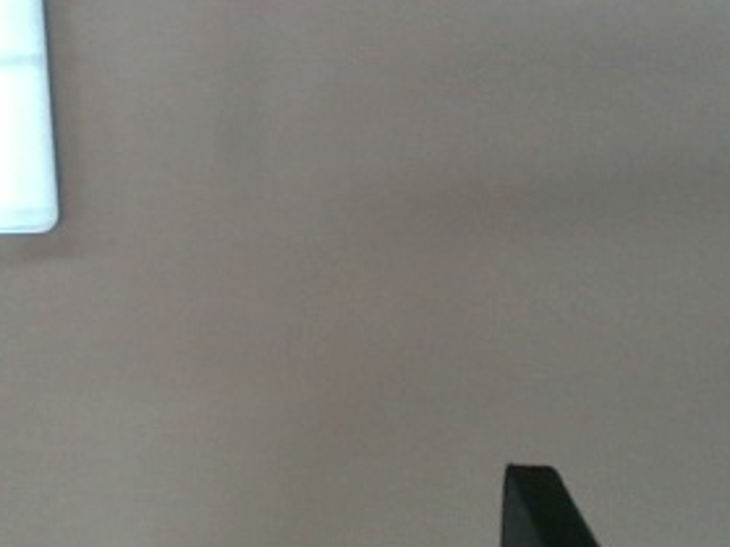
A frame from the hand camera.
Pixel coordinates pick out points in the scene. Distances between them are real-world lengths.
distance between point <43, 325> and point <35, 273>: 1.4 in
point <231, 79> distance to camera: 23.5 in
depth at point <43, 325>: 25.0 in
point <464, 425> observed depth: 26.9 in
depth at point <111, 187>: 24.0 in
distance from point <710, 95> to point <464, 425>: 10.2 in
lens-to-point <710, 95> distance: 24.8 in
